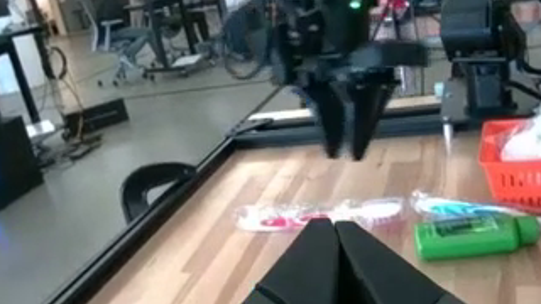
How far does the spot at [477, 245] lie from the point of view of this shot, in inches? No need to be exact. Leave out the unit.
17

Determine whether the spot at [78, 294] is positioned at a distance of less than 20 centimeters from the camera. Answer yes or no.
No.

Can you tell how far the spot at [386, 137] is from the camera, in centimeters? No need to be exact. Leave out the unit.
77

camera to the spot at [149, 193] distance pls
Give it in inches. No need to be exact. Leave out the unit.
28

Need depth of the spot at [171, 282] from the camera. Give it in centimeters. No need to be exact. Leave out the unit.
51

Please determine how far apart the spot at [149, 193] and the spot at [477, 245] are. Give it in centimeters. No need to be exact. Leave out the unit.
42

